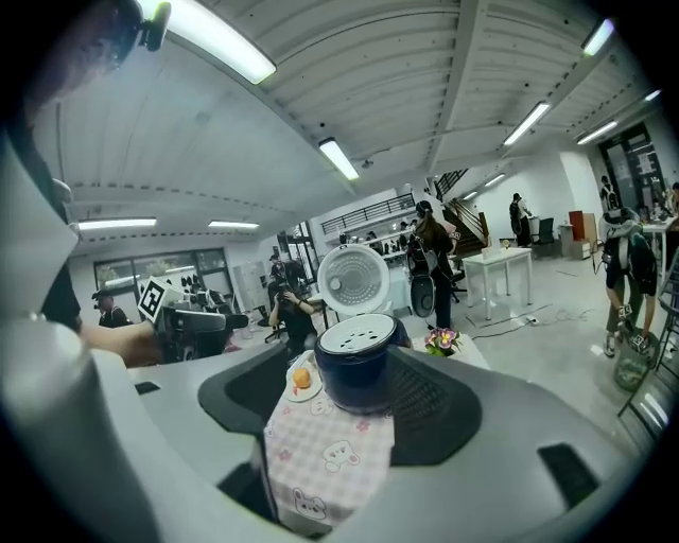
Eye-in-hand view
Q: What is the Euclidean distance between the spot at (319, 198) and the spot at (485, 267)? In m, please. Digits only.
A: 3.67
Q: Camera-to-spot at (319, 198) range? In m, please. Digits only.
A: 3.84
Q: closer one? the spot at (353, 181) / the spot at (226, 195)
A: spot at (226, 195)
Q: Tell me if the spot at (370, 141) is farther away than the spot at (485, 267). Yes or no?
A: Yes
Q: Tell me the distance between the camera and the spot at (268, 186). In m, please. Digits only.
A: 2.64
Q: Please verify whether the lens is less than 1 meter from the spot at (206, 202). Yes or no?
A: No
